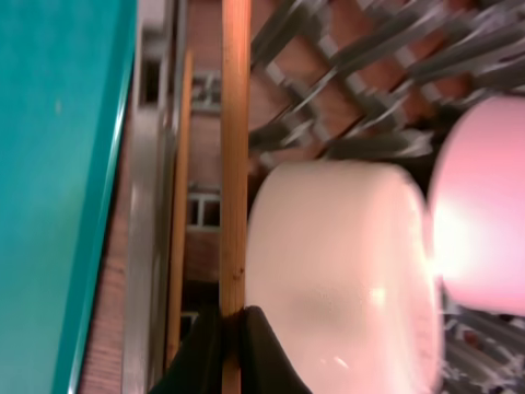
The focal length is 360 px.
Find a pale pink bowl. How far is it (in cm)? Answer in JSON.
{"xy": [506, 208], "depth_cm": 14.5}
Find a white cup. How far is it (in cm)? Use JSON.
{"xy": [331, 273], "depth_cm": 11.7}
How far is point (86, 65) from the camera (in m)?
0.206
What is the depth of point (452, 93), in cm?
23.8
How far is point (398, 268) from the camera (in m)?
0.125
